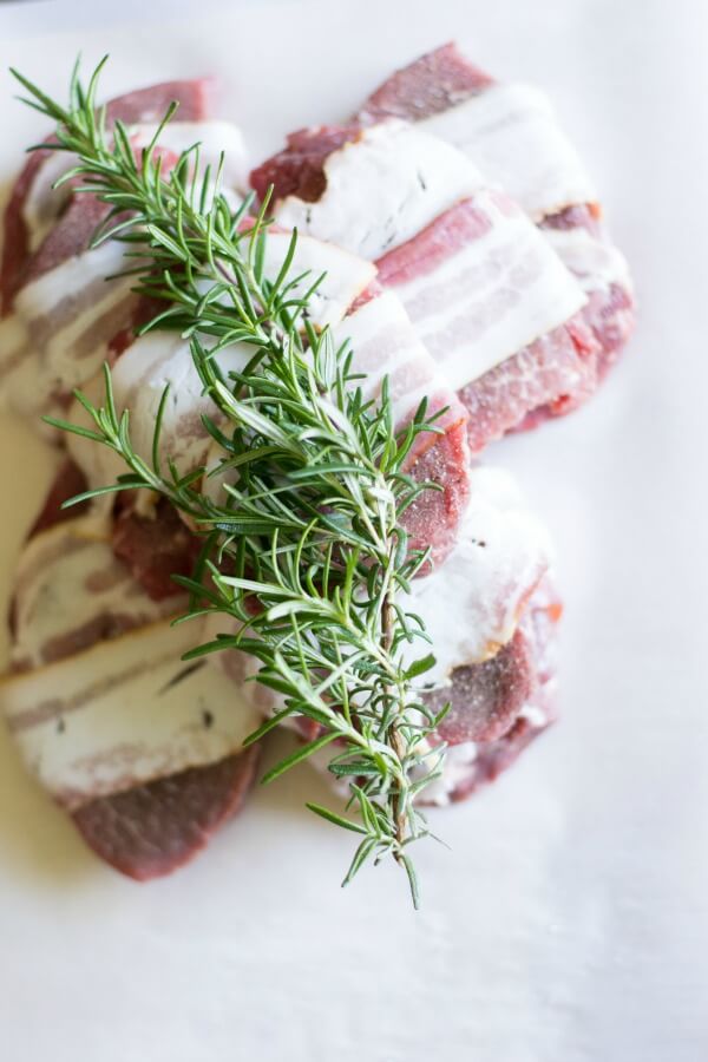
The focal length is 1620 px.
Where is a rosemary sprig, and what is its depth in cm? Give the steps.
Location: (273, 472)
Opposite edges: (102, 65), (414, 903)
Span in pixels = √((414 − 102)² + (903 − 65)²) = 894 px
Actual span ≈ 16.2 cm
Depth = focal length × actual span ÷ span in pixels = 1620 × 16.2 ÷ 894 = 29.4 cm
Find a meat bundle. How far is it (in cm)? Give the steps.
Location: (471, 233)
Opposite edges: (365, 105), (595, 388)
Span in pixels = √((595 − 365)² + (388 − 105)²) = 365 px
Actual span ≈ 7.6 cm
Depth = focal length × actual span ÷ span in pixels = 1620 × 7.6 ÷ 365 = 33.7 cm
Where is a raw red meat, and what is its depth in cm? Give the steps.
Location: (174, 798)
Opposite edges: (67, 461), (174, 869)
Span in pixels = √((174 − 67)² + (869 − 461)²) = 422 px
Actual span ≈ 9.3 cm
Depth = focal length × actual span ÷ span in pixels = 1620 × 9.3 ÷ 422 = 35.7 cm
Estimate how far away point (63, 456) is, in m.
0.370
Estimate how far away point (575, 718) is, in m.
0.362
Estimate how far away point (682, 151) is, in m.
0.372
